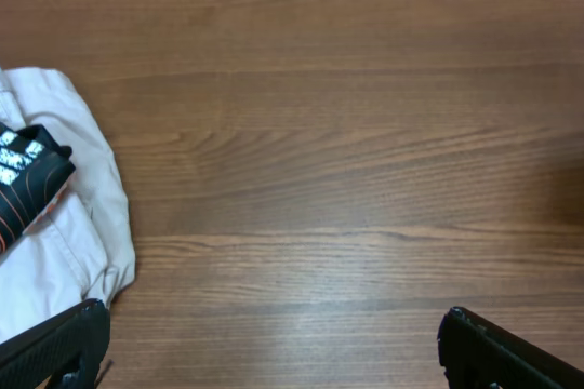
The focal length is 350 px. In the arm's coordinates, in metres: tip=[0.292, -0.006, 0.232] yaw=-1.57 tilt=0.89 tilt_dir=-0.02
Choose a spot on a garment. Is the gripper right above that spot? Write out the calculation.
Garment: at (65, 265)
Where the gripper would land: (266, 345)
Offset right in the image ≈ -0.162 m
Offset up in the image ≈ 0.054 m
Image right, in the arm's axes = (cos(yaw), sin(yaw)) = (cos(-1.57), sin(-1.57)) = (0.001, -1.000)
Image up, in the arm's axes = (-sin(yaw), cos(yaw)) = (1.000, 0.001)
Move = offset right · image right + offset up · image up = -0.162 · (0.001, -1.000) + 0.054 · (1.000, 0.001) = (0.054, 0.162) m
Target = tip + move = (0.292, -0.006) + (0.054, 0.162) = (0.346, 0.156) m
Length of the move = √(0.054² + 0.162²) = 0.171 m
Lined up (within 0.02 m)? 0.171 ≥ 0.02, so no
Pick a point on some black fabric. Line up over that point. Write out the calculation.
Black fabric: at (0, 169)
Where the gripper would land: (266, 345)
Offset right in the image ≈ -0.202 m
Offset up in the image ≈ 0.114 m
Image right, in the arm's axes = (cos(yaw), sin(yaw)) = (cos(-1.57), sin(-1.57)) = (0.001, -1.000)
Image up, in the arm's axes = (-sin(yaw), cos(yaw)) = (1.000, 0.001)
Move = offset right · image right + offset up · image up = -0.202 · (0.001, -1.000) + 0.114 · (1.000, 0.001) = (0.114, 0.202) m
Target = tip + move = (0.292, -0.006) + (0.114, 0.202) = (0.406, 0.196) m
Length of the move = √(0.114² + 0.202²) = 0.232 m
Already lined up (within 0.02 m)? 0.232 ≥ 0.02, so no
